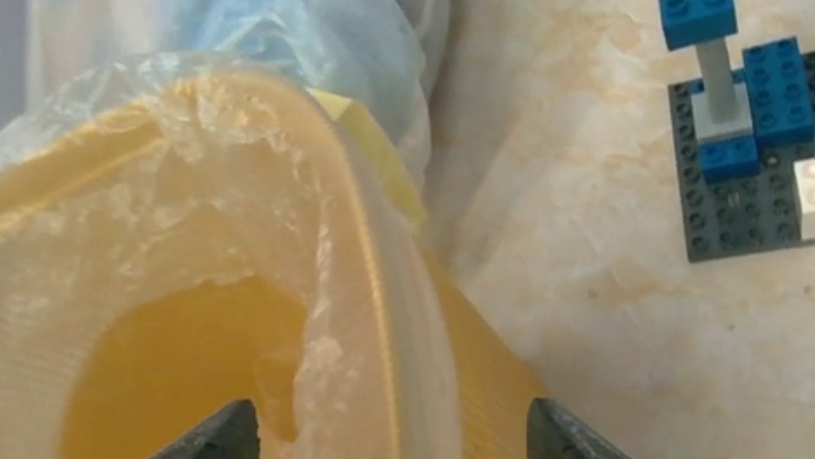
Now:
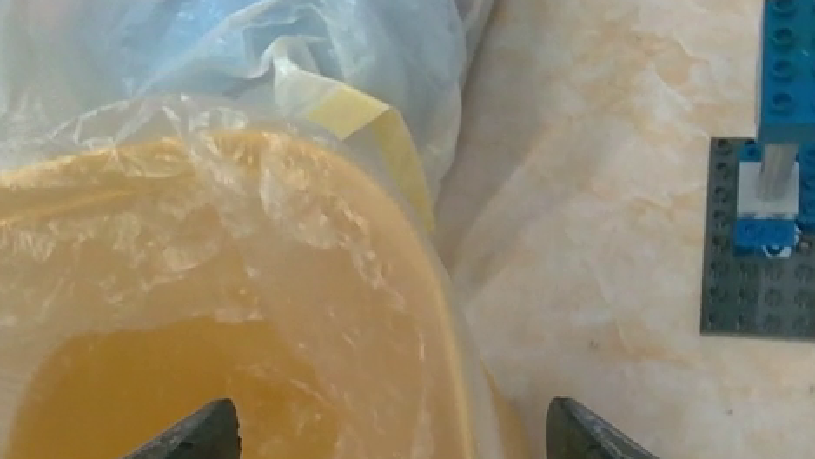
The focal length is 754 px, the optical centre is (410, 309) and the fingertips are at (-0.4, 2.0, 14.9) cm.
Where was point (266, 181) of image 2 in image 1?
[217, 123]
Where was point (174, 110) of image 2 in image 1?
[123, 63]
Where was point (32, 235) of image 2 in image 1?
[45, 214]
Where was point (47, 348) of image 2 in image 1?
[77, 327]
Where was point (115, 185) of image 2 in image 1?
[98, 149]
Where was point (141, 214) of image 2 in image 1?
[129, 181]
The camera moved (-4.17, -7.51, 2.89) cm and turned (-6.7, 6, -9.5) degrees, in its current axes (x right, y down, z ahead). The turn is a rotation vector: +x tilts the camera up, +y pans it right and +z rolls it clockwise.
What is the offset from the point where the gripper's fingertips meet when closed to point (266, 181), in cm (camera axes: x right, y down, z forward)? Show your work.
In image 1: (217, 123)
Lens distortion: small
Corrected for the turn = (217, 123) rotated by (6.7, -6, 9.5) degrees = (165, -20)
Parallax in y = -20 - 181 = -201 px
Pixels from centre = -20 - 309 = -329 px
Depth = (focal length * move down - pixels from centre * move ahead) / parallax = (754 * (-7.51) - (-329) * 2.89) / (-201) = (-5662.54 - (-950.81)) / (-201) = -4711.73 / (-201) = 23.4 cm
Right of the camera = (x - centre x) * depth / focal length = (266 - 410) * 23.4 / 754 = -4.5 cm
Down from the camera = (y - centre y) * depth / focal length = (181 - 309) * 23.4 / 754 = -4.0 cm
Offset = (right, down, depth) - fingertips = (-4.5, -4.0, 23.4) - (-0.4, 2.0, 14.9) = (-4.1, -6.0, 8.5) cm
Between the fingers? no
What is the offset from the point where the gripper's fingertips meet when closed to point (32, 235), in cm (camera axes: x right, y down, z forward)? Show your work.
In image 1: (45, 214)
Lens distortion: small
Corrected for the turn = (45, 214) rotated by (6.7, -6, 9.5) degrees = (-39, 43)
Parallax in y = 43 - 235 = -192 px
Pixels from centre = 43 - 309 = -266 px
Depth = (focal length * move down - pixels from centre * move ahead) / parallax = (754 * (-7.51) - (-266) * 2.89) / (-192) = (-5662.54 - (-768.74)) / (-192) = -4893.8 / (-192) = 25.5 cm
Right of the camera = (x - centre x) * depth / focal length = (32 - 410) * 25.5 / 754 = -12.8 cm
Down from the camera = (y - centre y) * depth / focal length = (235 - 309) * 25.5 / 754 = -2.5 cm
Offset = (right, down, depth) - fingertips = (-12.8, -2.5, 25.5) - (-0.4, 2.0, 14.9) = (-12.4, -4.5, 10.6) cm
Between the fingers? no
